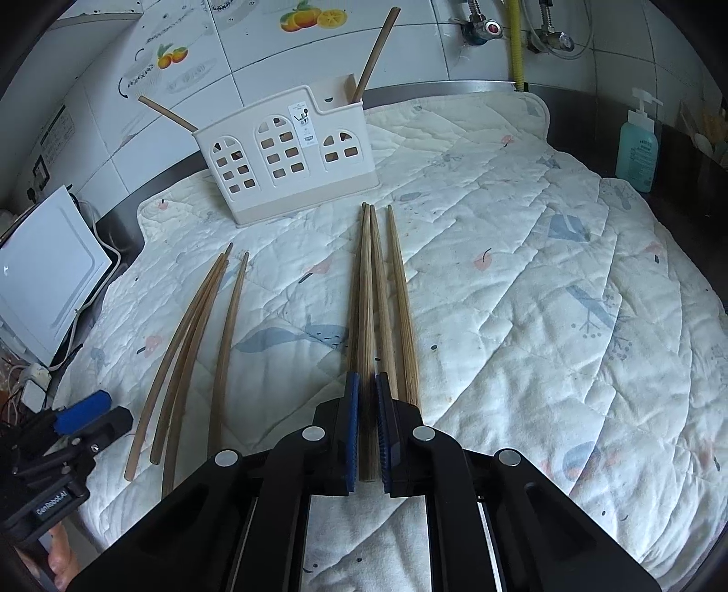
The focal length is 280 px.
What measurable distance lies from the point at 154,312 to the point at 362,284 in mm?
238

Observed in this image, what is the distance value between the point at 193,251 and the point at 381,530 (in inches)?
14.57

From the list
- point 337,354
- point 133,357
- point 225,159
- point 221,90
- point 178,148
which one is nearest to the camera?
point 337,354

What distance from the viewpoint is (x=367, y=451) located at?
0.373 ft

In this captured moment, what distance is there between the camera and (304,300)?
0.200 m

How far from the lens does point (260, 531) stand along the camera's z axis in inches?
1.59

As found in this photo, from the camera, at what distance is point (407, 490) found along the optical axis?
0.063m

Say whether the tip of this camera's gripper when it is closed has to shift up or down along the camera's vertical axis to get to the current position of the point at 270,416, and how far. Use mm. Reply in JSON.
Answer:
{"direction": "down", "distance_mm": 23}

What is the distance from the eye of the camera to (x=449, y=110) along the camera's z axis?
1.081ft

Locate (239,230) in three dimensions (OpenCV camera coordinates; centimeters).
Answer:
(-15.8, -10.1, 32.2)

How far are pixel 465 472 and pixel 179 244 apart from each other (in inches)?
18.01

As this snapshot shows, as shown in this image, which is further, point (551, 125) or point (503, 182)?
point (551, 125)

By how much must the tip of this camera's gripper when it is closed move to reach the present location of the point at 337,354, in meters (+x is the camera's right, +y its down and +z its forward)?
(-0.016, -0.010, 0.033)

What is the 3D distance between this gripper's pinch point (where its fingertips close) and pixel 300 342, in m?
0.063

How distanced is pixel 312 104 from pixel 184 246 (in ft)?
0.886

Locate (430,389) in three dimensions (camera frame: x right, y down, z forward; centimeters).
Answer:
(3.4, 4.0, 13.4)

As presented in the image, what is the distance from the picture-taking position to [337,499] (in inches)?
4.16

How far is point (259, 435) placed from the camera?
0.137m

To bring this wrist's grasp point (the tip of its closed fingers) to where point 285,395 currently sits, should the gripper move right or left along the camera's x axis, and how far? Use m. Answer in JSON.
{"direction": "left", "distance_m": 0.046}

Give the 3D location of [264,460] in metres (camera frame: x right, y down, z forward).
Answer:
(-0.028, 0.042, 0.067)

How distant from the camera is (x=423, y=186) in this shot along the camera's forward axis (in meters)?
0.287

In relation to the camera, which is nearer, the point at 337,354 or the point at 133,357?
the point at 337,354

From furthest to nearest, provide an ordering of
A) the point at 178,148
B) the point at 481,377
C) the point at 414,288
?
the point at 178,148, the point at 414,288, the point at 481,377

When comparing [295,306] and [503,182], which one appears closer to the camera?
[295,306]

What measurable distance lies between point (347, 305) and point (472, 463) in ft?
0.441

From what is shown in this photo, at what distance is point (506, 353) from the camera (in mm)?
135

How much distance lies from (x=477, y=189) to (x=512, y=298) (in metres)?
0.160
